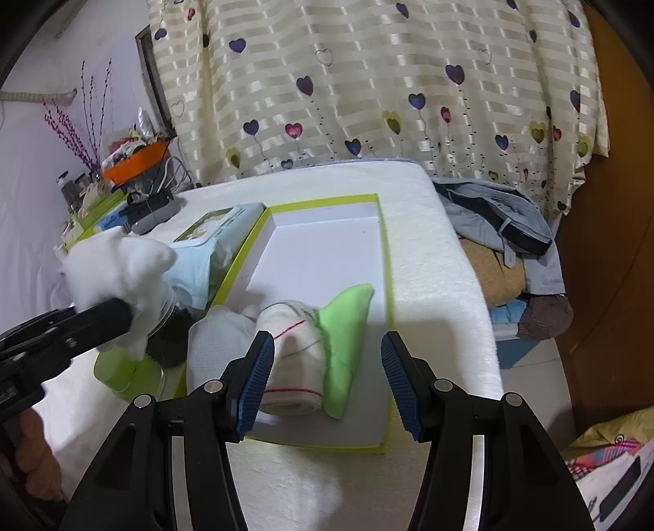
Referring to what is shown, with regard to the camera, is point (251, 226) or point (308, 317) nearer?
point (308, 317)

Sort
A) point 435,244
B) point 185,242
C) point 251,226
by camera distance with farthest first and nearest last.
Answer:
point 251,226 → point 435,244 → point 185,242

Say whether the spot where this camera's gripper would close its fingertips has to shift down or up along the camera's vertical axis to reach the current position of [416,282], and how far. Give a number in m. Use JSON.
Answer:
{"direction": "up", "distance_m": 0.029}

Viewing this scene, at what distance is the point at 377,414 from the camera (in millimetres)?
145

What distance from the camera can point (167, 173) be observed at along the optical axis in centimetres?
80.8

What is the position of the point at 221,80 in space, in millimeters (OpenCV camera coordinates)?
(-293, -548, 509)

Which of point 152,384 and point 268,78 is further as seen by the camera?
point 268,78

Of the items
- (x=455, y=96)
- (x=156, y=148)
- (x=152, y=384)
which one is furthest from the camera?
(x=156, y=148)

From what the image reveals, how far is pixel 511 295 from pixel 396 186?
36.9cm

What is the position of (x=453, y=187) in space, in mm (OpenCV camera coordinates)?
(327, -221, 559)

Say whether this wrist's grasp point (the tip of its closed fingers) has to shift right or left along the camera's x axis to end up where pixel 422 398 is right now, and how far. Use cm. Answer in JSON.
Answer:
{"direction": "right", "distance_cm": 3.0}

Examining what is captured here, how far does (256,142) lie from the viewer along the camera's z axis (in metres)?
0.642

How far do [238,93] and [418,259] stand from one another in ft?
2.185

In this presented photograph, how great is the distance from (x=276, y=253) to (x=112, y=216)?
627 millimetres

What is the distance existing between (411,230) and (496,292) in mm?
329

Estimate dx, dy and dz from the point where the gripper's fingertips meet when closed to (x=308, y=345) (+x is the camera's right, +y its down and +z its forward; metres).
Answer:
(-0.011, 0.007, 0.020)

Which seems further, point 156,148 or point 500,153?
point 156,148

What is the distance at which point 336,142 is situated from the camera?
2.148ft

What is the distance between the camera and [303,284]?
0.835ft

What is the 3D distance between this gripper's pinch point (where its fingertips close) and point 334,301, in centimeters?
6.3

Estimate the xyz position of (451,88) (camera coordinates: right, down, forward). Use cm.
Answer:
(35.7, -52.3, 49.9)

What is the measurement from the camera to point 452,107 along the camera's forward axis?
0.531 meters

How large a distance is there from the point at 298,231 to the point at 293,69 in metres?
0.551

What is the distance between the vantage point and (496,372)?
0.480ft

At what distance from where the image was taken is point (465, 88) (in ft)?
1.571

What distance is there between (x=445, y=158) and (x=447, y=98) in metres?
0.186

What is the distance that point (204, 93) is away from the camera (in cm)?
52.0
